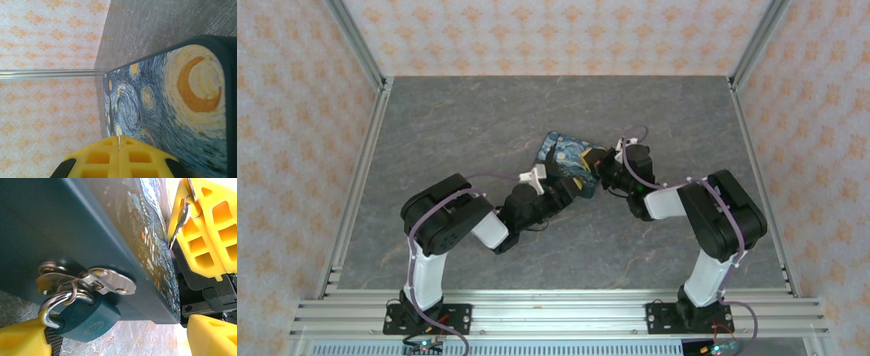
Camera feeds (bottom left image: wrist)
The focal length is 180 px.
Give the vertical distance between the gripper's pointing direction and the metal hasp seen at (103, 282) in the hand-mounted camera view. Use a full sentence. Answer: In the gripper's frame, the metal hasp seen at (103, 282) sits relative to its pointing line, up or down, at 37 millimeters up.
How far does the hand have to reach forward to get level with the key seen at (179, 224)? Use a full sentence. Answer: The along-axis distance from the fingertips to the key seen at (179, 224) works out to 38 millimeters.
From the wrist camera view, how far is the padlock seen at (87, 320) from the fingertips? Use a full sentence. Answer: The separation between the fingertips and the padlock seen at (87, 320) measures 23 millimeters.
